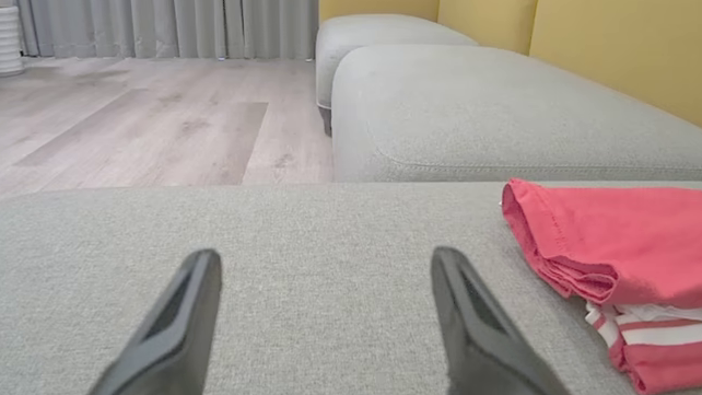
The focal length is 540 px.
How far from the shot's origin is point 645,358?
0.806 ft

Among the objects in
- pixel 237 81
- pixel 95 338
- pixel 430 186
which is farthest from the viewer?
pixel 237 81

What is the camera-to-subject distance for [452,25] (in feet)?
8.19

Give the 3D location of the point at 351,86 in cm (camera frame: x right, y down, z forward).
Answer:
(0.0, -24.5, 119.9)

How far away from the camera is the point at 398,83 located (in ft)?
3.42

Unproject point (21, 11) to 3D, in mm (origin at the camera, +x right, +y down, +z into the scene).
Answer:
(-2182, -1236, 3431)

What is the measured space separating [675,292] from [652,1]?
1.04 metres

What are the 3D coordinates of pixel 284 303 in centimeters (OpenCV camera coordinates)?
(-3.7, 6.0, 29.7)

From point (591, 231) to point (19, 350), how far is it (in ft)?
1.05

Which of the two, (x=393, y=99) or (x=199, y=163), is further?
(x=199, y=163)

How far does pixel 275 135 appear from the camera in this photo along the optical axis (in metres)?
1.95

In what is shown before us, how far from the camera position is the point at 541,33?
161.1cm

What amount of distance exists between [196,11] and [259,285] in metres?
3.62

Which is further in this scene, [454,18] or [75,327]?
[454,18]

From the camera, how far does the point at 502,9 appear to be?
6.177ft

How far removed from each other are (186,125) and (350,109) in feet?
3.82

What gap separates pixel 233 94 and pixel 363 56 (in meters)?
1.29

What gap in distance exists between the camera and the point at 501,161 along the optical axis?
692 millimetres

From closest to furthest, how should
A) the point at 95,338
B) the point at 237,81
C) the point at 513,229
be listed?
the point at 95,338, the point at 513,229, the point at 237,81

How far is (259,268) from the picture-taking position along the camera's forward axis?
0.33 m

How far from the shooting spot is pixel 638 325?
0.26m

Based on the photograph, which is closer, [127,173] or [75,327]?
[75,327]
